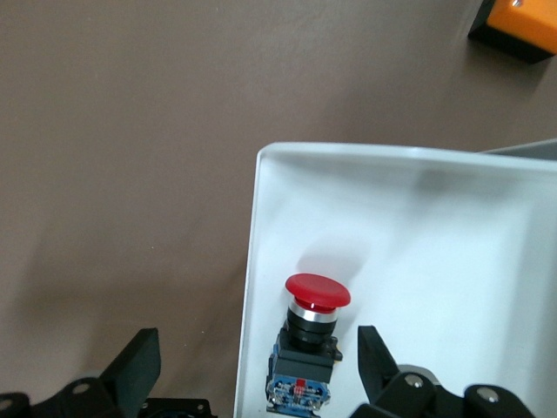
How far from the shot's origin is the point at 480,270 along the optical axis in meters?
0.218

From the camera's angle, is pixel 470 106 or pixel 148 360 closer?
pixel 148 360

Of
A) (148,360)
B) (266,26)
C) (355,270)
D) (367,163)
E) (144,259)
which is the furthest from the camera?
(144,259)

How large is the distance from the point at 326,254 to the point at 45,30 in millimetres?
362

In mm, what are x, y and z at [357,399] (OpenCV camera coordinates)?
(56, 137, 242)

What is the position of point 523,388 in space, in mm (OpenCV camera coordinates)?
(158, 116, 217)

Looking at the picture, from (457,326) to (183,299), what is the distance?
0.892ft

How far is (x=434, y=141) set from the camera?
35.4cm

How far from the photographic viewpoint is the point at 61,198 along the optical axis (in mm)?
358

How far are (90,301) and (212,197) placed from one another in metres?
0.181

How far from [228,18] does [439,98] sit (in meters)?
0.233

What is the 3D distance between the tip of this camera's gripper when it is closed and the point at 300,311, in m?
0.042

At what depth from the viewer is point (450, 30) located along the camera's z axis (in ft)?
1.118

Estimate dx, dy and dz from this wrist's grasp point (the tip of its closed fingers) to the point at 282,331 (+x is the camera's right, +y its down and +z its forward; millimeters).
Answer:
(12, 17, 49)

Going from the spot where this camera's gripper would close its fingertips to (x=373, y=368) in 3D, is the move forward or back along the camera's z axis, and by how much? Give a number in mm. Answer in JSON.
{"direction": "back", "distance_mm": 42}

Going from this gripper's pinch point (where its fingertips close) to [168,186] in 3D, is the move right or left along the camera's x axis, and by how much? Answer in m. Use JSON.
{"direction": "left", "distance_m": 0.108}

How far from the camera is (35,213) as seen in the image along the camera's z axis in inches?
14.18

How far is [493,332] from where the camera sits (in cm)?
22.4

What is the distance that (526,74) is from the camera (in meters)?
0.345

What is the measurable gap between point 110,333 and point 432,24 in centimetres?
47.9

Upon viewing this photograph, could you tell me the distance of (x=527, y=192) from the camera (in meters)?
0.206

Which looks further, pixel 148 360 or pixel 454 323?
pixel 454 323

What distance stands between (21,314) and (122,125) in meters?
0.242

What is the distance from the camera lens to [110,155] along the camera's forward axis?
354mm

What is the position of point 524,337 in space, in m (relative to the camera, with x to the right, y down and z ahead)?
(0.158, 0.082, 0.216)

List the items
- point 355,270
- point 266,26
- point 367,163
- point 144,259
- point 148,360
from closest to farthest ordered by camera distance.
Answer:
1. point 148,360
2. point 367,163
3. point 355,270
4. point 266,26
5. point 144,259
